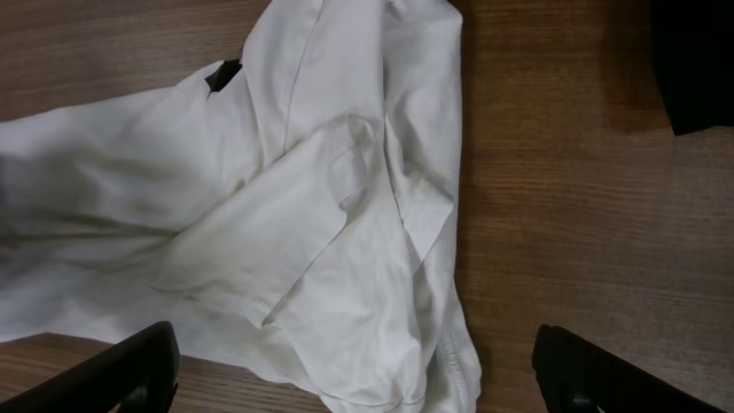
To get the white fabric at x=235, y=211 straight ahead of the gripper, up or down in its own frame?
down

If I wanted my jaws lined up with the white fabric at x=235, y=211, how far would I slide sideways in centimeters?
left by 8.7 cm

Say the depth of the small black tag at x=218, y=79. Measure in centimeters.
23.8 cm

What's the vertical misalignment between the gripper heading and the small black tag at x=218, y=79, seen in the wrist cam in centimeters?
up by 4.6 cm

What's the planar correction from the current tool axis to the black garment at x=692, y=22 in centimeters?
right by 15.3 cm, then up by 7.7 cm

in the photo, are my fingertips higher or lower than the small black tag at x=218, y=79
lower

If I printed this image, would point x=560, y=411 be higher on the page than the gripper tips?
no

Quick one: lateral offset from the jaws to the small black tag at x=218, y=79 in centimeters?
left by 9.4 cm

